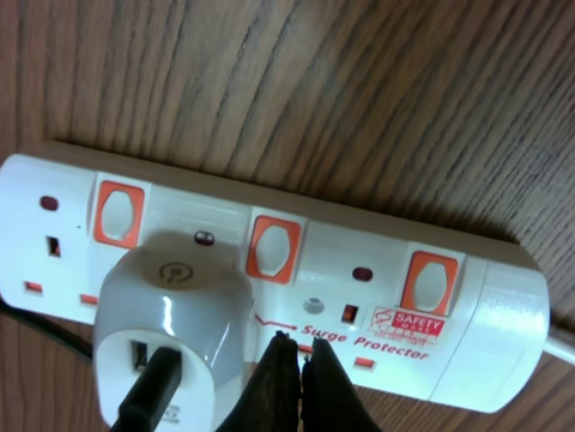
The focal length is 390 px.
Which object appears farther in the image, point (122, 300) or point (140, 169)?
point (140, 169)

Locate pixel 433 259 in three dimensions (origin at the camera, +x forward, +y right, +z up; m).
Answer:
(0.129, 0.049, -0.015)

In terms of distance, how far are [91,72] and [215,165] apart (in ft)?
0.174

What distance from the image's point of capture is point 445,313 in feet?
0.432

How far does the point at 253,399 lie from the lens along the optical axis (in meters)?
0.065

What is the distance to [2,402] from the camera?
0.237m

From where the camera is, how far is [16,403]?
0.236m

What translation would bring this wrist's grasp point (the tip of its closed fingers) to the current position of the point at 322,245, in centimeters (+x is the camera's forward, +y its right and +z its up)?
(3.7, 0.7, 2.5)

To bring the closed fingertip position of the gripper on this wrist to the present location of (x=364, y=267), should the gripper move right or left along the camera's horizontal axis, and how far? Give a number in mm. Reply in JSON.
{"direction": "right", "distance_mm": 21}

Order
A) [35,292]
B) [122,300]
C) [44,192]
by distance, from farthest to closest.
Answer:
1. [35,292]
2. [44,192]
3. [122,300]

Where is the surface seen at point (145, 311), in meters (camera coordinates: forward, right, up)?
(0.109, -0.039, -0.026)

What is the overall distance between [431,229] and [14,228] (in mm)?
149

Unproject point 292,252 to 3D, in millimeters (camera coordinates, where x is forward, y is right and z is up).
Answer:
(133, 2, -12)

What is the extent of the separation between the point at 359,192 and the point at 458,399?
91mm

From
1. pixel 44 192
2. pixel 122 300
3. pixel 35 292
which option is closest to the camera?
pixel 122 300

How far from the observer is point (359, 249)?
130mm

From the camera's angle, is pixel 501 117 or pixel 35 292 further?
pixel 35 292

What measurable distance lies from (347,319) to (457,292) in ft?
0.128

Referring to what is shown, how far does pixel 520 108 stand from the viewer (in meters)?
0.123

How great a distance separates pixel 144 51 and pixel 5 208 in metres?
0.073

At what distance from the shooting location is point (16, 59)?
143mm

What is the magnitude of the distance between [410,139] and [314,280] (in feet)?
0.194

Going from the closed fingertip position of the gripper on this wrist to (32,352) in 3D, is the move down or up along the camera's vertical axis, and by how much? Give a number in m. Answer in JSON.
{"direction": "down", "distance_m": 0.038}

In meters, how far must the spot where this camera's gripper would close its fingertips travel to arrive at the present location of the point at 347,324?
0.048

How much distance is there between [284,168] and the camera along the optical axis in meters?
0.145

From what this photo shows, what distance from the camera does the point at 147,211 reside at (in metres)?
0.136

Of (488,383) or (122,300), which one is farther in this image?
(488,383)
